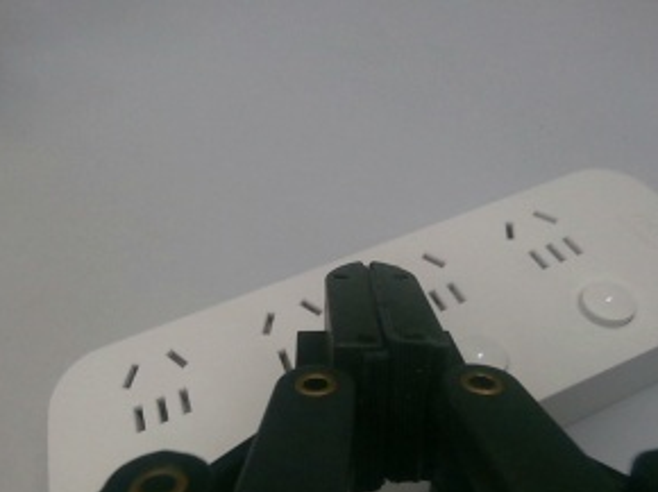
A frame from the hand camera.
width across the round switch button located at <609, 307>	1.5cm
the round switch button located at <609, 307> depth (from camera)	14.0cm
